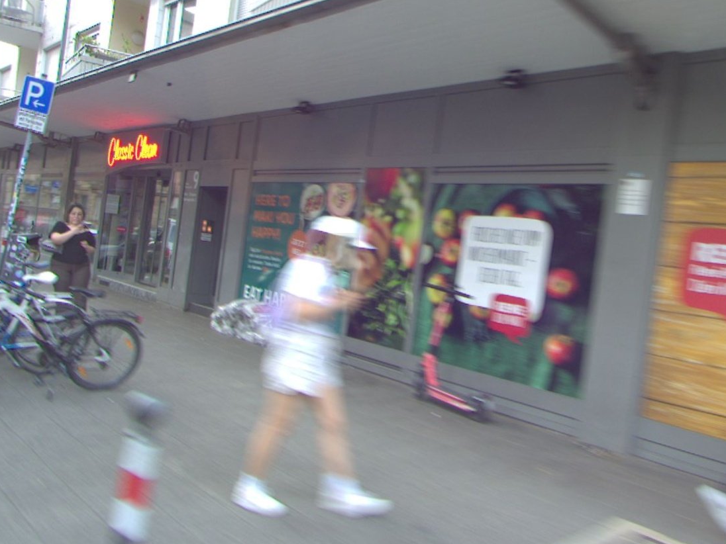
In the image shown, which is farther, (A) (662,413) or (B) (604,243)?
(B) (604,243)

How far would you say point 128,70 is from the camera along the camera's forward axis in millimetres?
9984

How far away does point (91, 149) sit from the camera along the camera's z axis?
16.8m

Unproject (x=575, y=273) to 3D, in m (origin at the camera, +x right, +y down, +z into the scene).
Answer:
(2.00, 0.01, 5.98)

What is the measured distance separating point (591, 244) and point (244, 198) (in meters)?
6.49

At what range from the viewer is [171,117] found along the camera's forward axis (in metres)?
12.6

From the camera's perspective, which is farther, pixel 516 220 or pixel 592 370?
pixel 516 220

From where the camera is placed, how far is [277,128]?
406 inches

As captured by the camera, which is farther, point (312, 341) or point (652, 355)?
point (652, 355)

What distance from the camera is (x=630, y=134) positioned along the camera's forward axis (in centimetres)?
561

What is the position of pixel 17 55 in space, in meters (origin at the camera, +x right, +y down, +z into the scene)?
(-10.55, -6.41, 21.39)

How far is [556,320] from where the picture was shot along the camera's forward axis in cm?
610

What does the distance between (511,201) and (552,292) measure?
104 centimetres

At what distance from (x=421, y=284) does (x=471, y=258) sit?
81 centimetres

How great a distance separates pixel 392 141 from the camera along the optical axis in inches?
322

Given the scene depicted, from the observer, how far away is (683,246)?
207 inches

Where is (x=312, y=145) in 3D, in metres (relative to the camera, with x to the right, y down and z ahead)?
(-0.70, -1.75, 9.48)

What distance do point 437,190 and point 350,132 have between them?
6.26ft

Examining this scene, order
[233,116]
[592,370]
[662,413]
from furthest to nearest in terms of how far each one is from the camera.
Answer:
[233,116] > [592,370] > [662,413]

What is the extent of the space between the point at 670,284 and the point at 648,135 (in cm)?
127

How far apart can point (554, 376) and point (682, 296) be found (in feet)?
4.55

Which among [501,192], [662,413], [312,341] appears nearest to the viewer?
[312,341]

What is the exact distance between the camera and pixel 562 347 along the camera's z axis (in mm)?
6057
